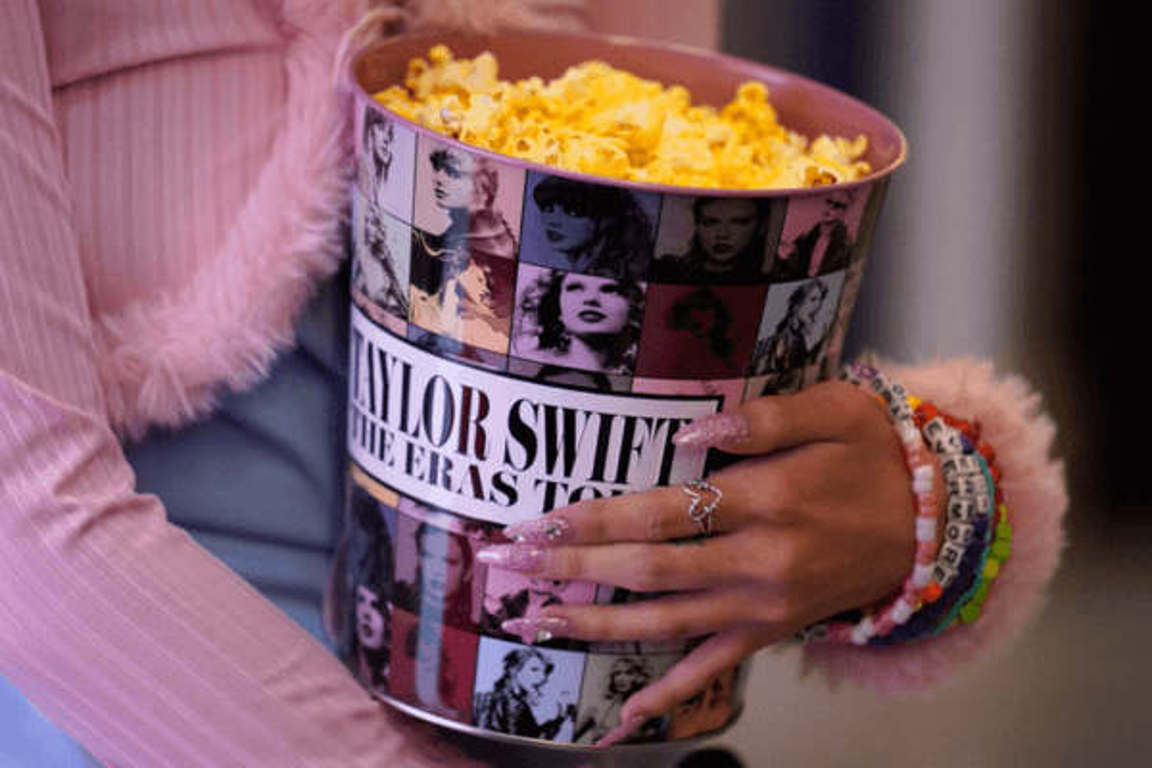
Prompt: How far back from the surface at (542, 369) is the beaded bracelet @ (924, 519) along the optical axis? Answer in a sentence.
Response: The difference in camera distance, the beaded bracelet @ (924, 519) minus the surface at (542, 369), is 57 millimetres.

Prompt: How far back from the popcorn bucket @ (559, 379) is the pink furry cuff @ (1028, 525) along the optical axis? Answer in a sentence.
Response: The difference in camera distance, the pink furry cuff @ (1028, 525) minus the popcorn bucket @ (559, 379), is 105 millimetres.

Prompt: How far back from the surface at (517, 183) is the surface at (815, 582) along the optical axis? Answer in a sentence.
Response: The difference in camera distance, the surface at (815, 582) minus the surface at (517, 183), is 54 millimetres.

